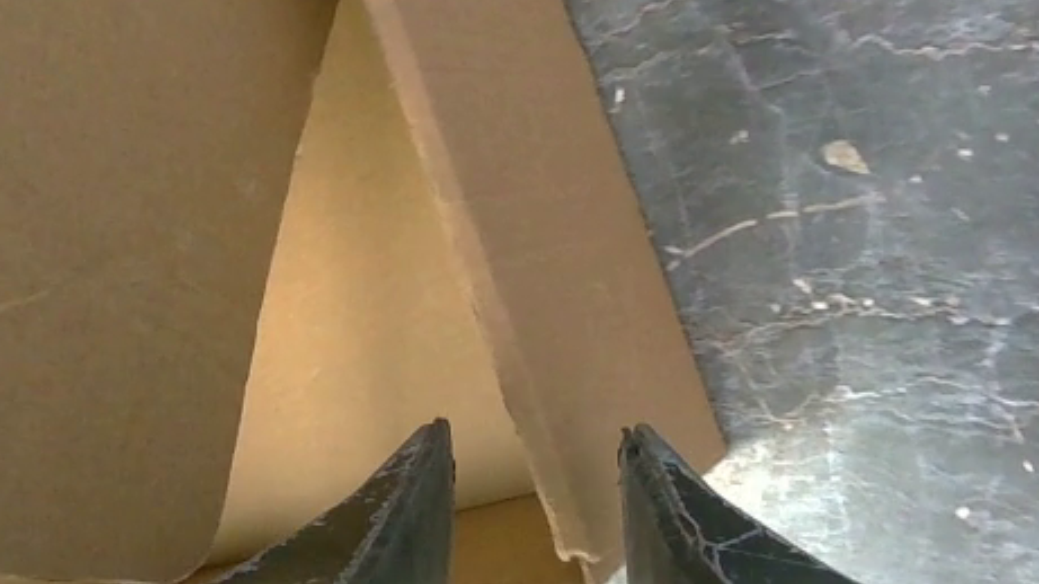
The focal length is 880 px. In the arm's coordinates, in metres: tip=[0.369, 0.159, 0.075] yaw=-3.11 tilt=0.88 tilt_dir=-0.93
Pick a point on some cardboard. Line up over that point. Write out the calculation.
Cardboard: at (192, 215)
Where the gripper would land: (629, 403)
Gap right in the image: about -0.060 m
Gap up in the image: about 0.038 m
Image right, in the arm's axes = (cos(yaw), sin(yaw)) = (cos(-3.11), sin(-3.11)) = (-1.000, -0.032)
Image up, in the arm's axes = (-sin(yaw), cos(yaw)) = (0.032, -1.000)
Move = gap right * image right + gap up * image up = -0.060 * (-1.000, -0.032) + 0.038 * (0.032, -1.000) = (0.061, -0.036) m
New position = tip + move = (0.369, 0.159) + (0.061, -0.036) = (0.430, 0.123) m
Length of the move = sqrt(0.061^2 + (-0.036)^2) = 0.071 m
Already lined up (within 0.02 m)? 0.071 >= 0.02, so no
